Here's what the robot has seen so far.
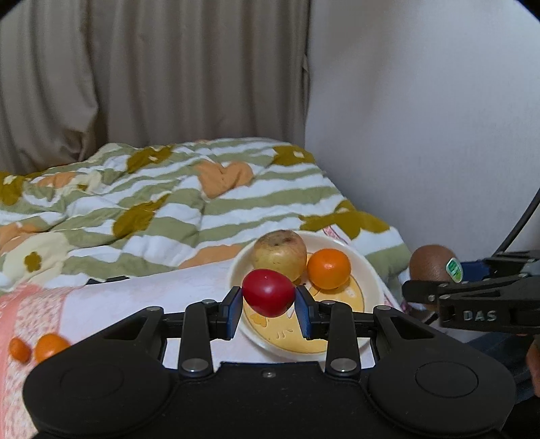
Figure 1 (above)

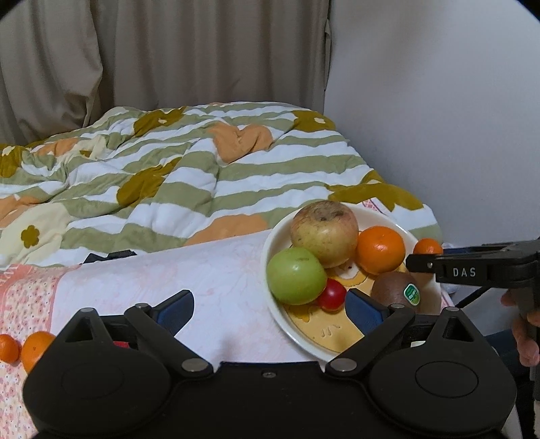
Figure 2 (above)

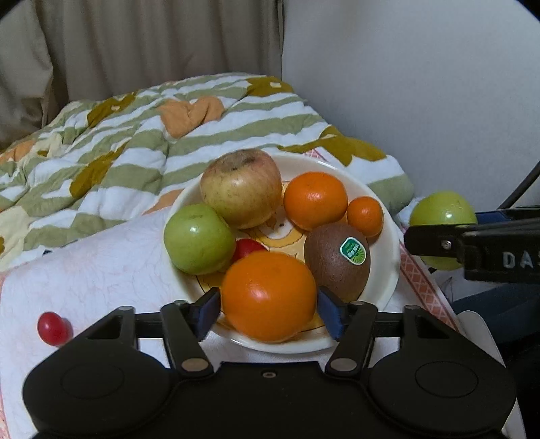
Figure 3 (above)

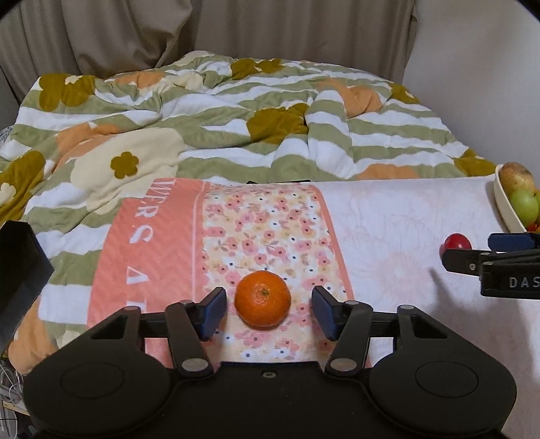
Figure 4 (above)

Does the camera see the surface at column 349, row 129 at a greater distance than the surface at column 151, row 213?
Yep.
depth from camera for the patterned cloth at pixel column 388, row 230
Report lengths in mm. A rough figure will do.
~215 millimeters.
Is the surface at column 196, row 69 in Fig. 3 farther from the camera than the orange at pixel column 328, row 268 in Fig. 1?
Yep.
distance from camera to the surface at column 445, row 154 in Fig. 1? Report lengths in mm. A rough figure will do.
~571 millimeters.
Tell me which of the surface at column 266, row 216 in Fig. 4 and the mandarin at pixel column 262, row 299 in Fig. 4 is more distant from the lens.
The surface at column 266, row 216 in Fig. 4.
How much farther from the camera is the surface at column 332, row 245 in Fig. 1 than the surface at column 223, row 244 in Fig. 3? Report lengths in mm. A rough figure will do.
198 millimeters.
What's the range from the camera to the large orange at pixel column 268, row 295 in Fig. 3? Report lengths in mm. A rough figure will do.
~125 millimeters.
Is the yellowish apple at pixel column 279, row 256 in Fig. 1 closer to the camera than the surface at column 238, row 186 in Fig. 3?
Nope.
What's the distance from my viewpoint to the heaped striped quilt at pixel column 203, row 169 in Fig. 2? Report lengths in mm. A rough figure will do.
~643 millimeters.
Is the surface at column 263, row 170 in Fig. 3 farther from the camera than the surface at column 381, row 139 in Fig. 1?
Nope.
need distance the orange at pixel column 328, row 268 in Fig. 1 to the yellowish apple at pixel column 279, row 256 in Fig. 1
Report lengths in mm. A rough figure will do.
~67 millimeters.
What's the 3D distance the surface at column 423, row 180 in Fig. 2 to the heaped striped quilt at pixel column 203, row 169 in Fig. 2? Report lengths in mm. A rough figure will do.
~697 millimeters.
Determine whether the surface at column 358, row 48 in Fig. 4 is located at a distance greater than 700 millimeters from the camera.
Yep.
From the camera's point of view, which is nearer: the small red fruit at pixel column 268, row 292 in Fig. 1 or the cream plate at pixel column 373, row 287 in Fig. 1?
The small red fruit.
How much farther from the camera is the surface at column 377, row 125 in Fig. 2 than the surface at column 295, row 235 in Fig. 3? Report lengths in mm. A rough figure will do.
630 millimeters.
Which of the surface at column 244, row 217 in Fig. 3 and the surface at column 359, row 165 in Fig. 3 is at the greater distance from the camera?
The surface at column 359, row 165 in Fig. 3.
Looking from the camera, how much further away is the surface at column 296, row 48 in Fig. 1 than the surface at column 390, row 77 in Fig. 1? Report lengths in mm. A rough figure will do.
~378 millimeters.
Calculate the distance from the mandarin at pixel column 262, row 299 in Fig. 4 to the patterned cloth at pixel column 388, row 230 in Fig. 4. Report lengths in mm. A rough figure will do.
~140 millimeters.
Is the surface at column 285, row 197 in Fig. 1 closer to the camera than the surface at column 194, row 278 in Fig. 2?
Nope.
